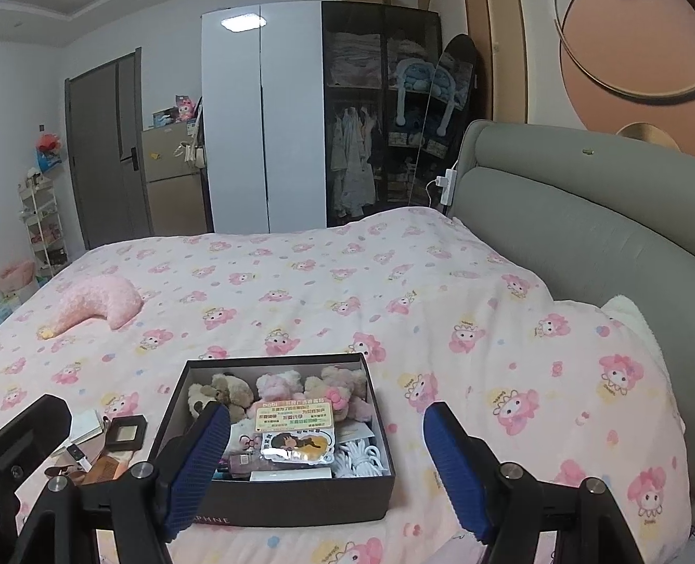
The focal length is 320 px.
range to the sticker pack @ (297, 444) (mm): 364
the wooden comb @ (104, 472) distance from viewpoint (mm): 334
the spot at (420, 256) behind the spot at (219, 328) (depth) (mm): 217
the wooden comb @ (104, 472) distance from the small dark square case @ (126, 433) (mm): 92
nearer item, the spot at (245, 245) vs the small dark square case @ (126, 433): small dark square case @ (126, 433)
the spot at (316, 106) distance from lens (mm): 1805
the spot at (393, 128) camera depth (mm): 1935
